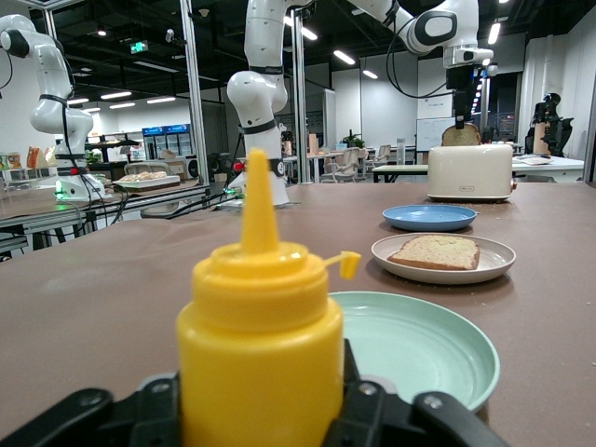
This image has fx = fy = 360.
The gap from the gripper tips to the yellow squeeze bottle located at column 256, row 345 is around 7.9 cm.
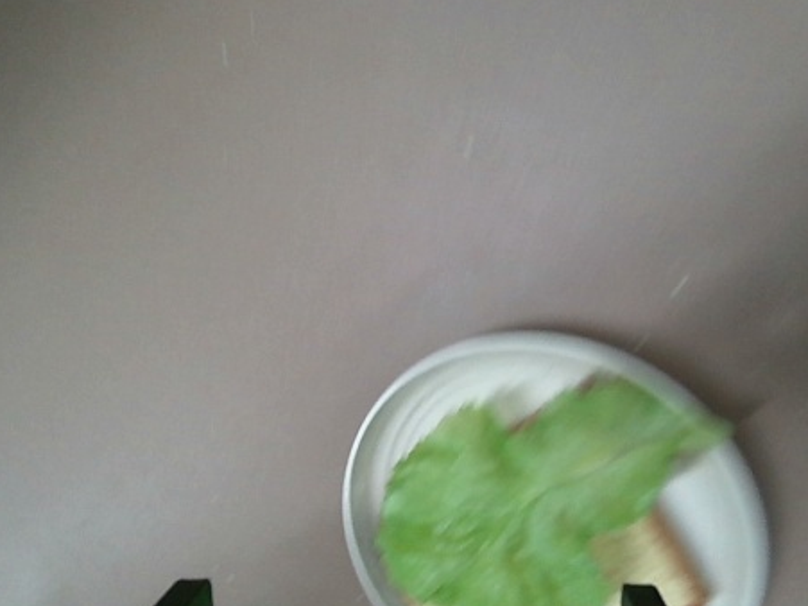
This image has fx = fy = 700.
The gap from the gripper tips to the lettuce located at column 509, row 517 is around 16.6 cm.
